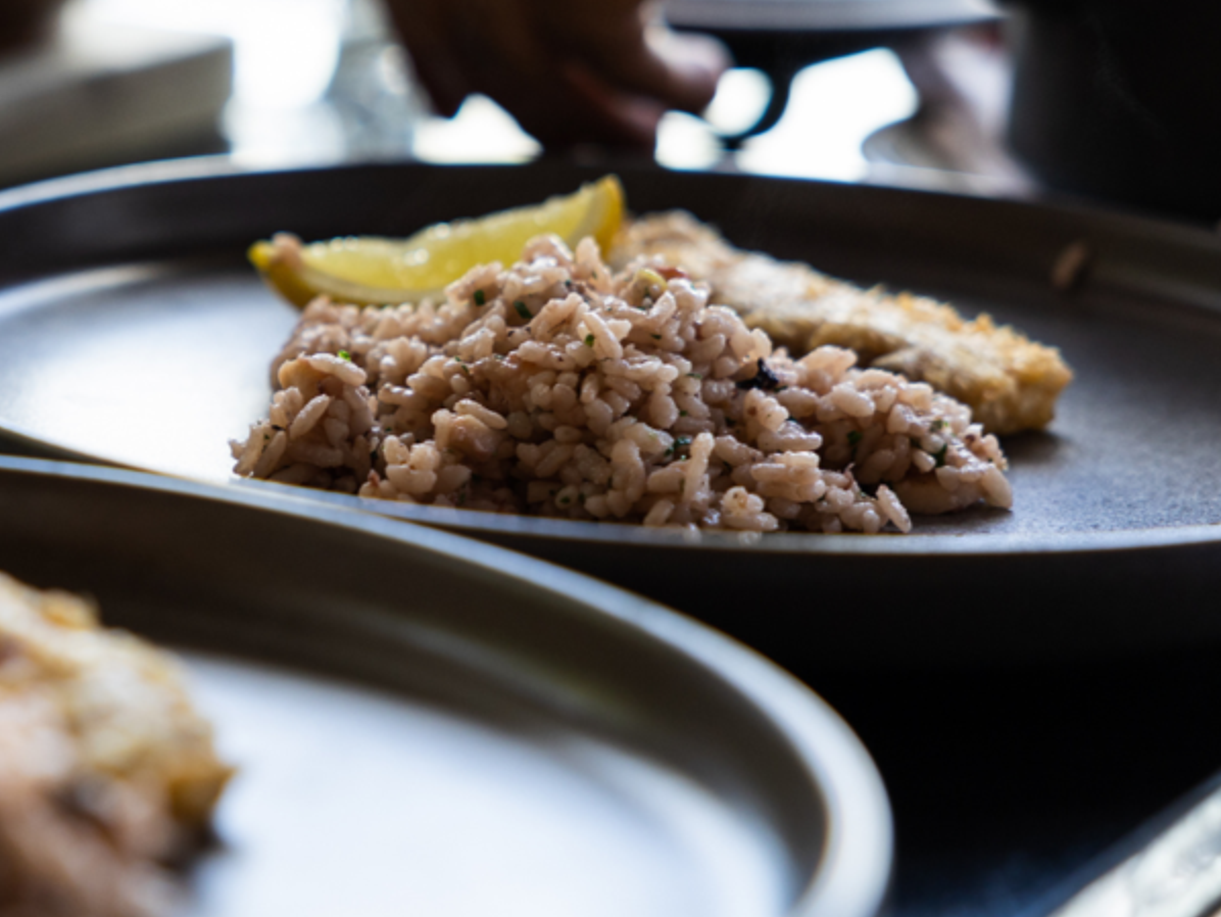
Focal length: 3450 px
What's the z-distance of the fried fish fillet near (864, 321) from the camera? Close to 27.5 in.
